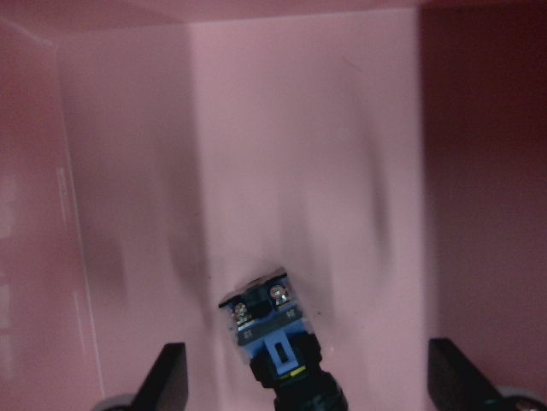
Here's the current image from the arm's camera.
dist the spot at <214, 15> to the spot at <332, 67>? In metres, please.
0.053m.
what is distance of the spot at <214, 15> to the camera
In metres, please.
0.163m.
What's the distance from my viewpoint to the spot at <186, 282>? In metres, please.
0.185m.
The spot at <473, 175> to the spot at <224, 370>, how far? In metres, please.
0.146m.
